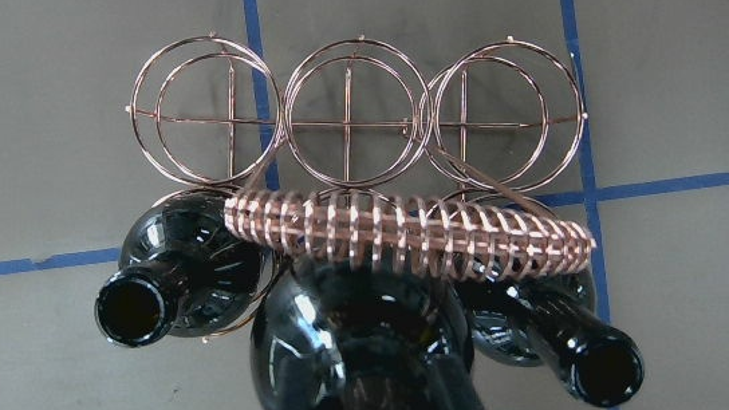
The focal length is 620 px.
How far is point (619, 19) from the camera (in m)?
0.46
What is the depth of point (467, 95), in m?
0.46
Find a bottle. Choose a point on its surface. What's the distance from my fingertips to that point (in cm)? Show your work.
Where the fingertips would meet: pixel (371, 395), depth: about 16.0 cm
Bottle: pixel (185, 280), depth: about 23.9 cm
Forward = object depth - fingertip depth = 23.9 - 16.0 = 7.9 cm
Right of the fingertips: about -6.6 cm
Down from the fingertips: about -1.4 cm
Straight-line distance = sqrt(forward^2 + right^2 + down^2) = sqrt(7.9^2 + (-6.6)^2 + (-1.4)^2) = 10.4 cm
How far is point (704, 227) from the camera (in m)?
0.47
